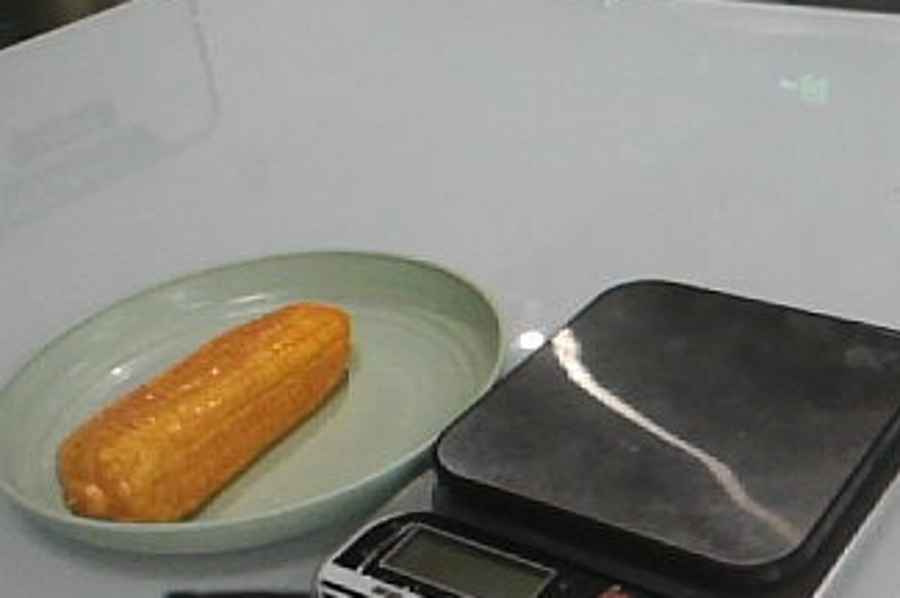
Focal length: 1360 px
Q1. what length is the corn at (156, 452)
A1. 0.127m

